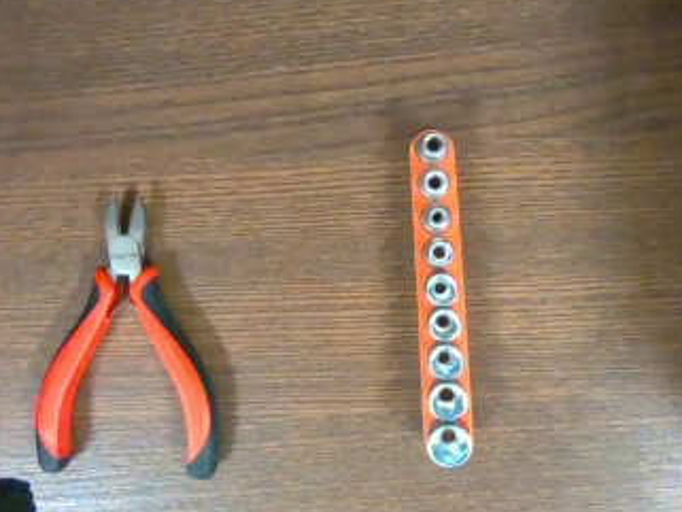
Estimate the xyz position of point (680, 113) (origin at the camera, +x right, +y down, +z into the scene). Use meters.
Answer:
(0.126, -0.053, 0.249)

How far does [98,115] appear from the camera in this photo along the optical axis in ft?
0.890

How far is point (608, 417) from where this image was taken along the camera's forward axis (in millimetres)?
256

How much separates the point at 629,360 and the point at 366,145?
0.128 m

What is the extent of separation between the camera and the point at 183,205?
26.9 cm

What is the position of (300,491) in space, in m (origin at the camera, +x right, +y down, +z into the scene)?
(-0.015, 0.092, 0.269)

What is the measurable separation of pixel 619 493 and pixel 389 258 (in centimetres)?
12.6

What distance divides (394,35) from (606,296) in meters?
0.126

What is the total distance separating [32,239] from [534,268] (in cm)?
19.5

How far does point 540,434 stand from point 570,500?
0.028m

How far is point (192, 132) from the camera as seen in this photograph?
268mm

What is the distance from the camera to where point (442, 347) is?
9.63 inches

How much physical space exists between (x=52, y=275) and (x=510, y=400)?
185 millimetres

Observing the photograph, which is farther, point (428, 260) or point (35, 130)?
point (35, 130)

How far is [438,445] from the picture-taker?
24.6 cm

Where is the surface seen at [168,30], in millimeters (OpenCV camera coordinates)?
(-65, -86, 267)

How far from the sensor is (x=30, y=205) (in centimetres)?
27.5

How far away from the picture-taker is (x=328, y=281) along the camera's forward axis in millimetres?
265

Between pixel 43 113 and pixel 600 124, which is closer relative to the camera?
pixel 600 124

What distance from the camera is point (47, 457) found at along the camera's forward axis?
269 mm

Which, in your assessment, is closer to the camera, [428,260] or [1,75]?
[428,260]
